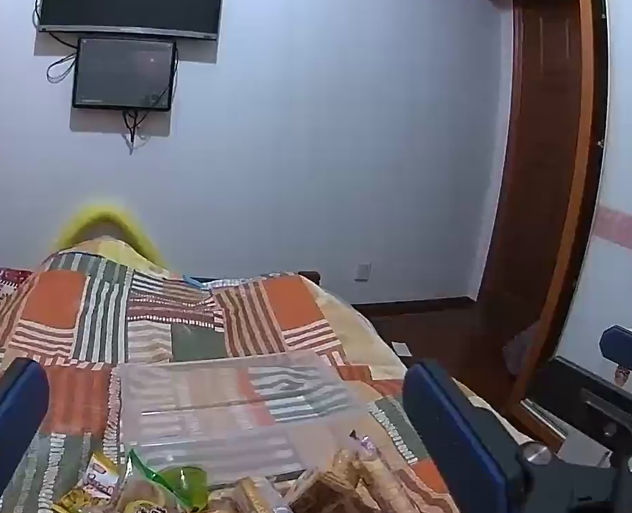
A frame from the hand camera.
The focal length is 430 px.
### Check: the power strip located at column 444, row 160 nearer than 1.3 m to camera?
I don't see any power strip in this image.

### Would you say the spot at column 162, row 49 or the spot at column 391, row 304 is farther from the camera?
That's the spot at column 391, row 304.

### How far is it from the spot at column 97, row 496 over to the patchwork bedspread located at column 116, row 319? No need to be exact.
Roughly 0.5 m in a straight line.

